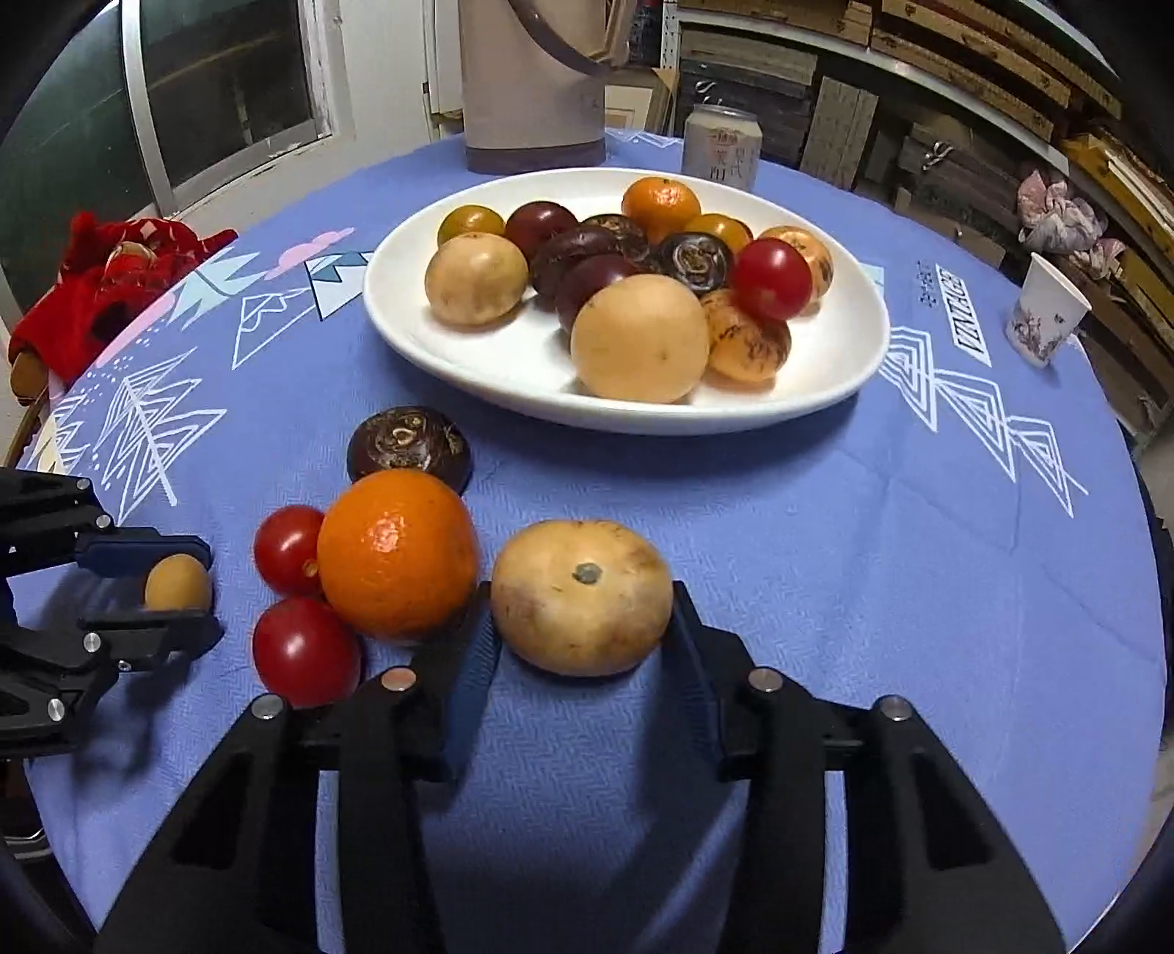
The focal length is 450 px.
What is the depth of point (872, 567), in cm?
13.1
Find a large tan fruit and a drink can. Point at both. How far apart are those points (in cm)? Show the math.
Large tan fruit: pixel (580, 597), depth ≈ 9.7 cm
Drink can: pixel (723, 140), depth ≈ 26.2 cm
Gap across the image ≈ 31.1 cm
Depth gap = 26.2 - 9.7 = 16.5 cm
Straight-line distance = √(gap across the image² + depth gap²) = √(31.1² + 16.5²) = 35.2 cm
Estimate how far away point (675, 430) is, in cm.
13.2
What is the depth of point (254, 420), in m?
0.171
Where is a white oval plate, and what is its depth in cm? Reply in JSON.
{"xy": [515, 365], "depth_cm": 17.3}
